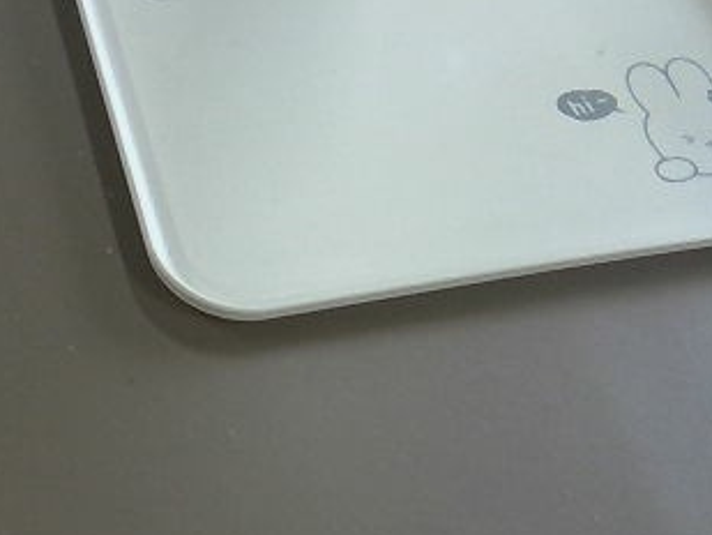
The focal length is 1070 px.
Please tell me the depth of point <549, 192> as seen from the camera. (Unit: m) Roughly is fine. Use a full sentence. The range from the camera to point <549, 192> is 0.44 m.
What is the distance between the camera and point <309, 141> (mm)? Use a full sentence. The range from the camera to point <309, 141> is 428 mm.
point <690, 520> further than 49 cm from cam No
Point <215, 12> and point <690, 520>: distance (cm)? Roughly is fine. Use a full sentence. Point <215, 12> and point <690, 520> sit about 27 cm from each other.
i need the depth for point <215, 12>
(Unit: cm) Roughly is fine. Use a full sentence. Along the camera's viewing axis, point <215, 12> is 46 cm out.
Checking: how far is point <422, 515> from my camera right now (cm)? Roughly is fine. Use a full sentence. From the viewpoint of this photo, point <422, 515> is 35 cm away.
